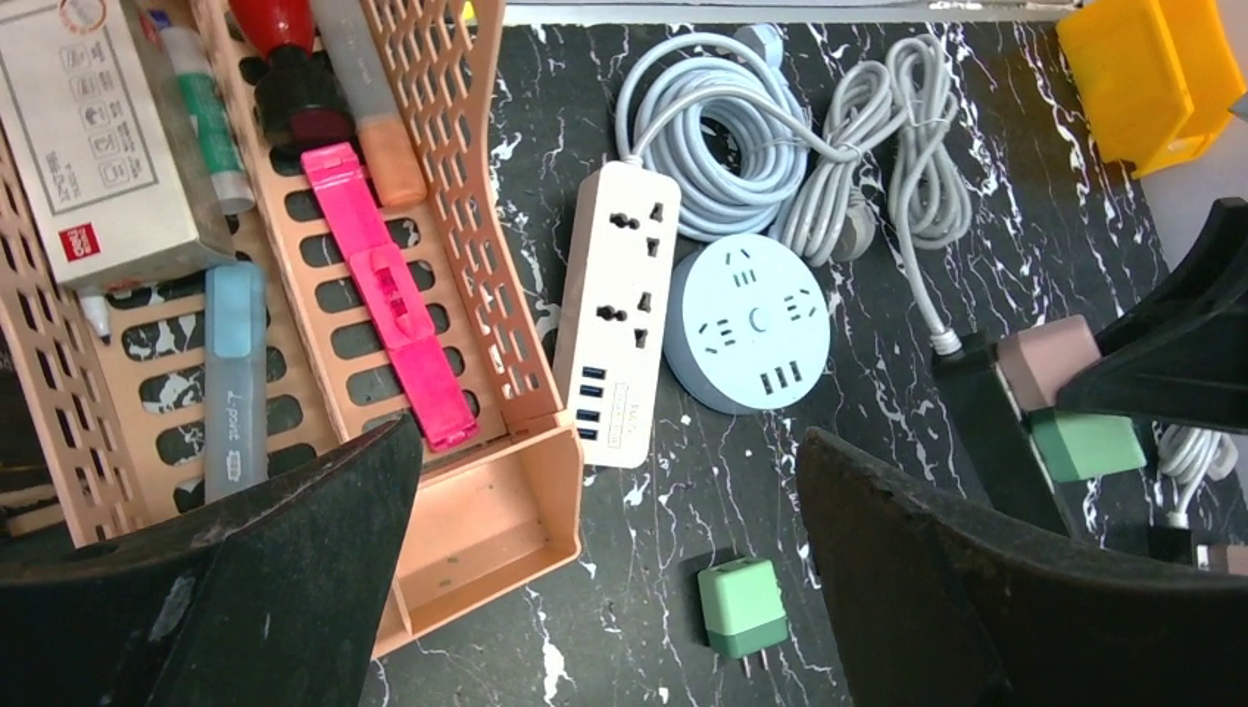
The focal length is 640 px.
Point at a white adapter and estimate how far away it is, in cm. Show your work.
Pixel: (608, 346)
Edge pixels: (594, 464), (632, 165)
Span in pixels = √((632 - 594)² + (464 - 165)²) = 301 px
Actual span ≈ 15.8 cm
Distance = focal length · actual span / span in pixels = 640 · 15.8 / 301 = 33.6 cm
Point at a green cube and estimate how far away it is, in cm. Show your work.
Pixel: (739, 588)
Edge pixels: (730, 563), (755, 651)
Span in pixels = √((755 - 730)² + (651 - 563)²) = 91 px
Actual span ≈ 4.9 cm
Distance = focal length · actual span / span in pixels = 640 · 4.9 / 91 = 34.5 cm
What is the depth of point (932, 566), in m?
0.086
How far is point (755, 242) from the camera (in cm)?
38.9
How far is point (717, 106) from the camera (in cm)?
40.3
